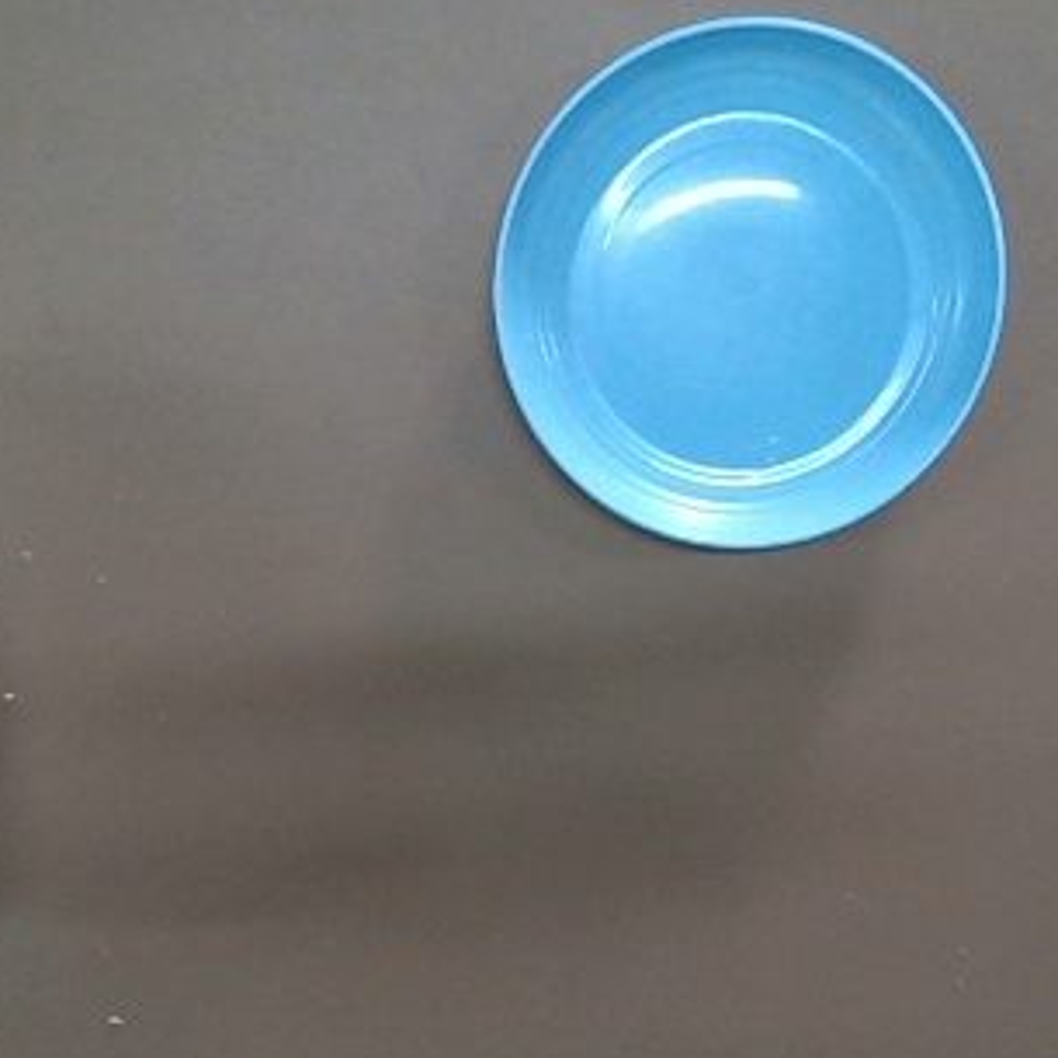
If the image were mistakenly rotated a full 360 degrees, which side of centre would the blue plate located at x=751, y=282 land on, right or left? right
If the robot turned its wrist camera as little as possible so that the blue plate located at x=751, y=282 ended up dead centre, would it turn left or right? right
